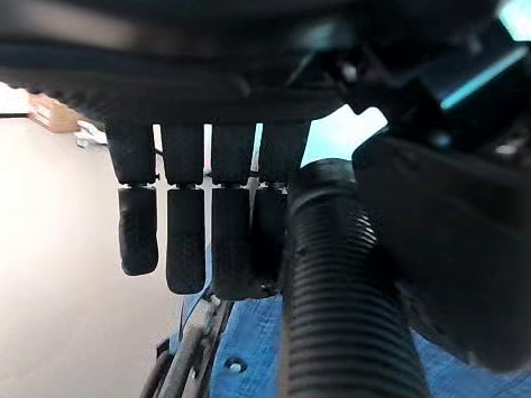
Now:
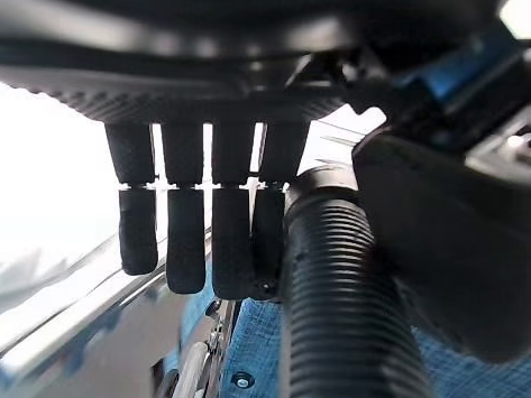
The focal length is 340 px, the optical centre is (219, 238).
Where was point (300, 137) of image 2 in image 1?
on the gripper
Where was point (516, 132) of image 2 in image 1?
moved
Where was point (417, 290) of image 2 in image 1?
on the gripper
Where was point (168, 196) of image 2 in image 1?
moved
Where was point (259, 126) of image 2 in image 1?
moved
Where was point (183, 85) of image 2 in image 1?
on the gripper
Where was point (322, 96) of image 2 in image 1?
on the gripper
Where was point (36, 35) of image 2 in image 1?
on the gripper
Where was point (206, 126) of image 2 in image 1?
moved
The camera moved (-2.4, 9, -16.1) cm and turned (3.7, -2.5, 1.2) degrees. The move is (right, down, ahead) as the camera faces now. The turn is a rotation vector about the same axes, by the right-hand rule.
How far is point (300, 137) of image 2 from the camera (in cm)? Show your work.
Match in image 1: it moves with the camera, so can't triangulate
Depth by eye ≈ 9.0 cm
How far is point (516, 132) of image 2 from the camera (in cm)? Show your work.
Match in image 1: it moved, so can't triangulate
Depth by eye ≈ 5.0 cm
